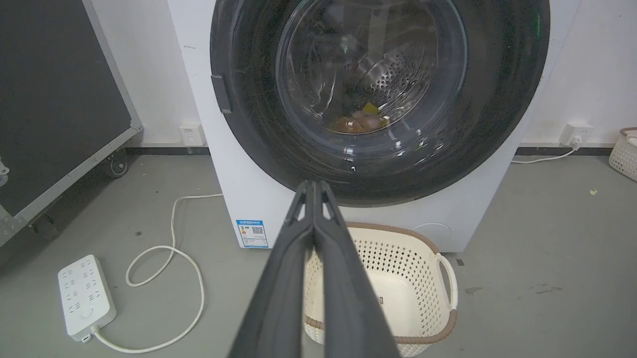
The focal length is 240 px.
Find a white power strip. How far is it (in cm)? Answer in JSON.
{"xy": [87, 301], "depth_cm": 56.8}
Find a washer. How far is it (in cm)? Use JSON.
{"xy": [366, 95], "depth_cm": 45.2}
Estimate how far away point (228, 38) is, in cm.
35.0
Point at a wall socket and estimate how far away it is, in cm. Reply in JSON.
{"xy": [576, 130], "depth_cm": 96.0}
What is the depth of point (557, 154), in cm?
103.8
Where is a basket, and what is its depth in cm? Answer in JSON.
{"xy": [401, 257], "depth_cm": 59.5}
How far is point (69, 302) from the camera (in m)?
0.569
